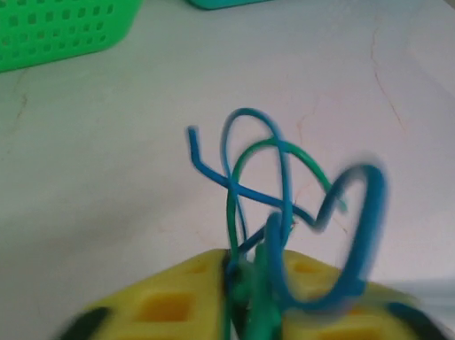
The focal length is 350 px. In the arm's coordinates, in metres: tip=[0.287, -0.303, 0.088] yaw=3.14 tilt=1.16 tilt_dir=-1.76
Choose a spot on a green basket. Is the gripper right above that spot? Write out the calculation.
Green basket: pixel (43, 24)
Spot straight below the gripper: (187, 322)
Gap right in the image ~ -0.088 m
Gap up in the image ~ 0.108 m
Image right, in the arm's axes = (cos(yaw), sin(yaw)) = (cos(3.14), sin(3.14)) = (-1.000, 0.002)
Image up, in the arm's axes = (-sin(yaw), cos(yaw)) = (-0.002, -1.000)
Move = gap right * image right + gap up * image up = -0.088 * (-1.000, 0.002) + 0.108 * (-0.002, -1.000) = (0.088, -0.108) m
Goal = tip + move = (0.287, -0.303) + (0.088, -0.108) = (0.375, -0.411) m
Distance to move = sqrt(0.088**2 + (-0.108)**2) = 0.139 m
Lined up (within 0.02 m)? 0.139 >= 0.02, so no
